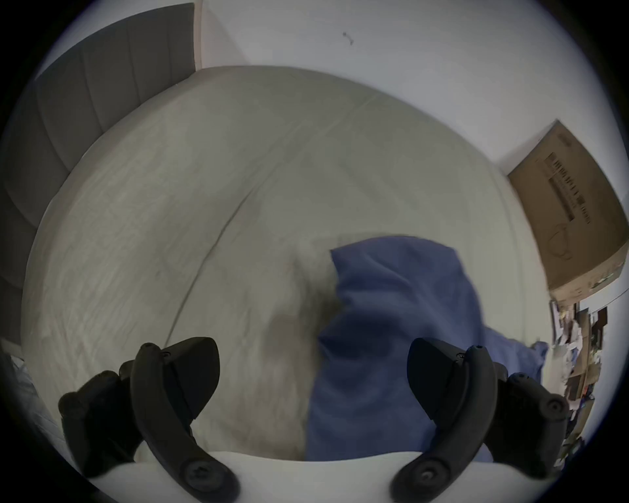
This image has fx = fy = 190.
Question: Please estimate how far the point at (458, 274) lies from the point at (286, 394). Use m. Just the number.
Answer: 0.216

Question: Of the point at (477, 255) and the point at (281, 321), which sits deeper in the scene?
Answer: point at (477, 255)

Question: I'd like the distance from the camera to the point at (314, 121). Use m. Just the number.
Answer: 0.248

